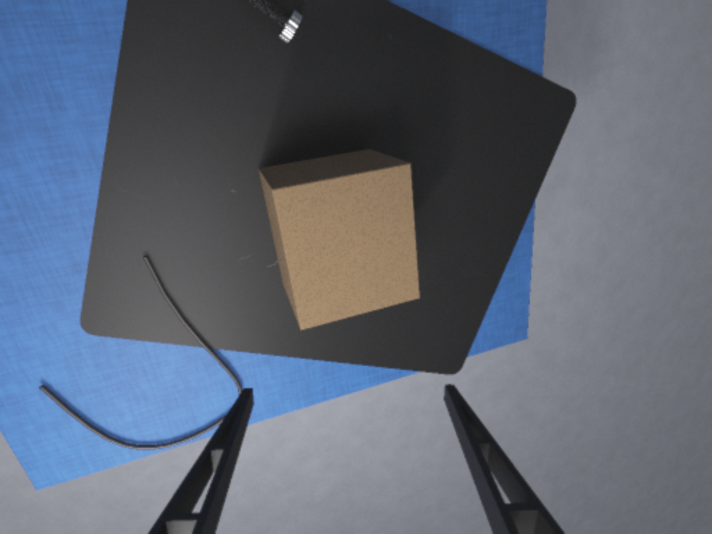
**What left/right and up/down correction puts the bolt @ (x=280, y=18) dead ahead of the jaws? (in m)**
left by 0.049 m, then up by 0.166 m

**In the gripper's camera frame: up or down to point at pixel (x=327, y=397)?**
down

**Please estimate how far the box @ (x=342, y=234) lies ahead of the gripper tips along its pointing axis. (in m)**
roughly 0.203 m

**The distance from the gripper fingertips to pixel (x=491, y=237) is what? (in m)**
roughly 0.398 m

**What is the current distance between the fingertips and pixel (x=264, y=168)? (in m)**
roughly 0.287 m

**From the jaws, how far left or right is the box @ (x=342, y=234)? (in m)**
left by 0.001 m

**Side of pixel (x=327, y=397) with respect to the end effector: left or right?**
left

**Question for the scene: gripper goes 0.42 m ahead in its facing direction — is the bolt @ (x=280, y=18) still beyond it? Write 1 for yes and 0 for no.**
0

